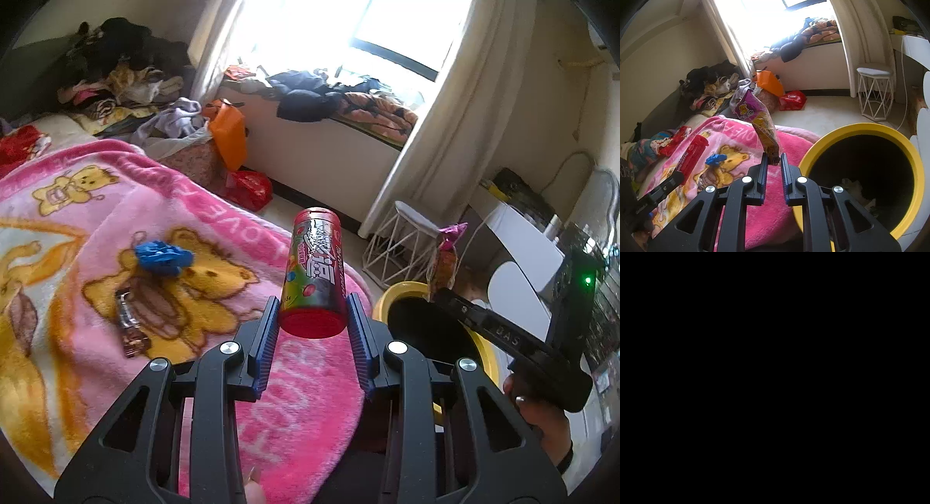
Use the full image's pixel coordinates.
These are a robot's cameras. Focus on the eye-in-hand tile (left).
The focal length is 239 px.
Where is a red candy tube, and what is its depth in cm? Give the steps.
Position in the image: (315, 271)
Edges: (286, 269), (344, 276)
Span in pixels = sqrt((344 - 286)**2 + (276 - 269)**2) = 58 px
Physical span ~ 3.1 cm
Depth = focal length * physical span / span in pixels = 239 * 3.1 / 58 = 12.8 cm
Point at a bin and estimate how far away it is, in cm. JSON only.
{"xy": [403, 290], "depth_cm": 38.0}
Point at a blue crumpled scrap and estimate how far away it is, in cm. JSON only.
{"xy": [163, 257], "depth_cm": 23.9}
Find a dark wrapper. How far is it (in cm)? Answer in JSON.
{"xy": [129, 325], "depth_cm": 17.3}
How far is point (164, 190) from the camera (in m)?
0.386
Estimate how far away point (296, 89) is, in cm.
130.6
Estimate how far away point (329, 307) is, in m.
0.106
